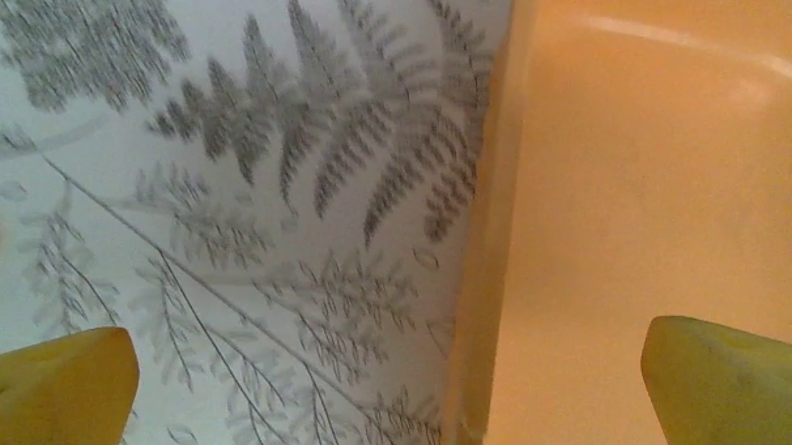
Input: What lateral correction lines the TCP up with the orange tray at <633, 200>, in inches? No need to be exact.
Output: 3 in right
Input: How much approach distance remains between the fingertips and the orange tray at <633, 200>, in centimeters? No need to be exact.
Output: 9 cm
